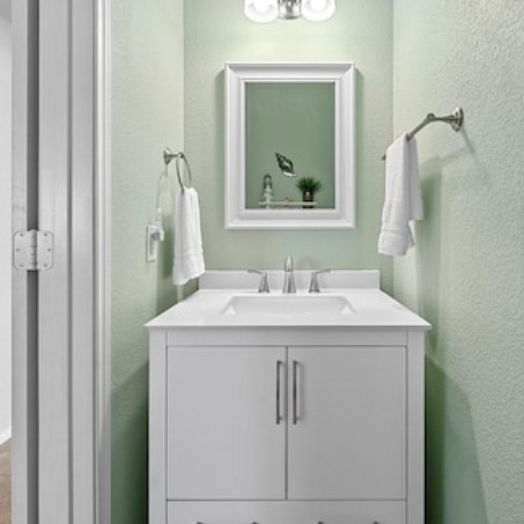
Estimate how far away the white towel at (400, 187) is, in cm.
145.6
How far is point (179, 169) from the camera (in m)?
1.85
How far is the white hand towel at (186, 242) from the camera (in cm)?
170.0
